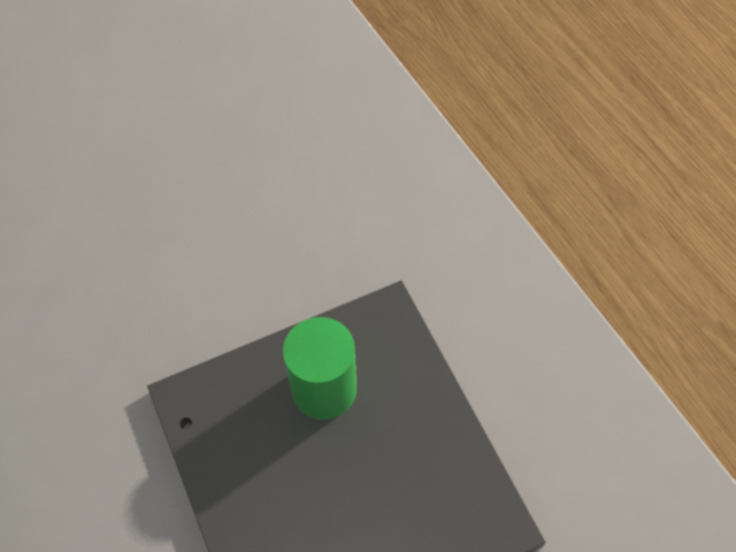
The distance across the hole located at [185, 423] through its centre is 0.7 centimeters.
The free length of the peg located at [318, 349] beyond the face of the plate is 4.8 centimeters.
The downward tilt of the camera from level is 61°.
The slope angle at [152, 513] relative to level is 0°.
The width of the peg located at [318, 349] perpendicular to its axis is 3.3 centimeters.
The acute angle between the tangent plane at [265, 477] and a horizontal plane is 0°.
